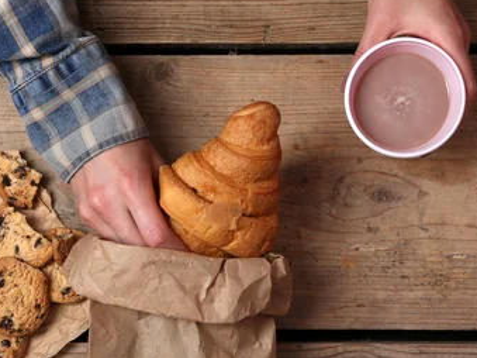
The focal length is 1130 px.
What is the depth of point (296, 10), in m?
0.91
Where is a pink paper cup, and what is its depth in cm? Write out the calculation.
Pixel: (439, 64)
Opposite edges: (355, 64), (462, 119)
Size in the image = √((462 - 355)² + (119 - 64)²) = 120 px
Real size ≈ 8.5 cm
Distance from the camera = focal length × real size / size in the image = 1130 × 8.5 / 120 = 80.0 cm
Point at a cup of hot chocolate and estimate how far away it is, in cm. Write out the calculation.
Pixel: (405, 97)
Opposite edges: (352, 127), (458, 68)
Size in the image = √((458 - 352)² + (127 - 68)²) = 121 px
Real size ≈ 8.6 cm
Distance from the camera = focal length × real size / size in the image = 1130 × 8.6 / 121 = 80.3 cm
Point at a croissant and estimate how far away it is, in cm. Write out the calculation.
Pixel: (228, 188)
Opposite edges: (199, 252), (266, 103)
Size in the image = √((266 - 199)² + (252 - 103)²) = 163 px
Real size ≈ 11.5 cm
Distance from the camera = focal length × real size / size in the image = 1130 × 11.5 / 163 = 79.7 cm
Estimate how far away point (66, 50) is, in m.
0.84
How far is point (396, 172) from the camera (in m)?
0.91
